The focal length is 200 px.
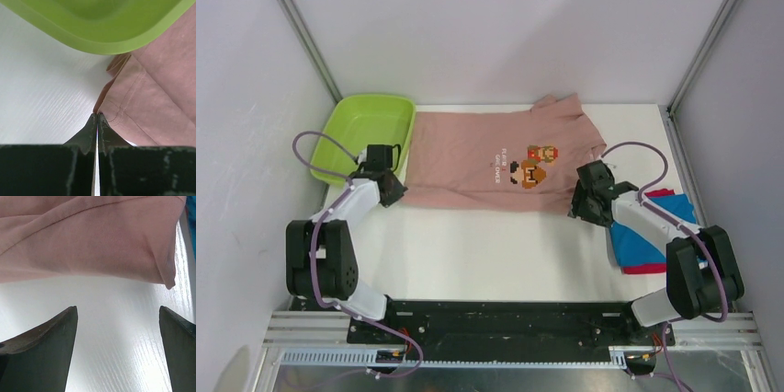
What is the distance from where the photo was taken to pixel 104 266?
14.6cm

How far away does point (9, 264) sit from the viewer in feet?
0.564

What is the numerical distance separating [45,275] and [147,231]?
0.314ft

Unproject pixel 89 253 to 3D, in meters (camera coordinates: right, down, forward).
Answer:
(-0.006, -0.030, 0.144)

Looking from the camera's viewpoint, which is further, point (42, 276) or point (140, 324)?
point (140, 324)

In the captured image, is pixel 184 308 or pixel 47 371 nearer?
pixel 47 371

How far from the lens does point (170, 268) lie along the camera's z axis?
0.136m

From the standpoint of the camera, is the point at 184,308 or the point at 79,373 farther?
the point at 79,373

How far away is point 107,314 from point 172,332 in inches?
4.05

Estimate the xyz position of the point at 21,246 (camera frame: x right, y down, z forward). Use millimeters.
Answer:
(-61, -38, 163)

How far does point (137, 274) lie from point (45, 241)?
0.076 meters

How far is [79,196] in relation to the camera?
0.449 feet

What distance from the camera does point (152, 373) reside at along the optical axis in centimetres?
22.9

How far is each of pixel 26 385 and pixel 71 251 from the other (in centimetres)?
9.8

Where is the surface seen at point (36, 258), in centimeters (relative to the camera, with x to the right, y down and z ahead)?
(-4.8, -2.8, 16.0)

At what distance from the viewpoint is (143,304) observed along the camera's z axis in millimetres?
197

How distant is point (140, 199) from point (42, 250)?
3.25 inches

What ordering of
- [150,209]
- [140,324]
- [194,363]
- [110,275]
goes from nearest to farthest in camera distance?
[194,363] → [150,209] → [110,275] → [140,324]

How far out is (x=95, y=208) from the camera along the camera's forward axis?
0.447 ft

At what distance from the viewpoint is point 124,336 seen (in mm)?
215

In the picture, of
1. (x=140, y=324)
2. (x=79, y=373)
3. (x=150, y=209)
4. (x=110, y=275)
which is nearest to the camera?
(x=150, y=209)

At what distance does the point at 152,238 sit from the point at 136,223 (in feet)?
0.050

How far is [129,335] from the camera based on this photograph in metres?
0.213
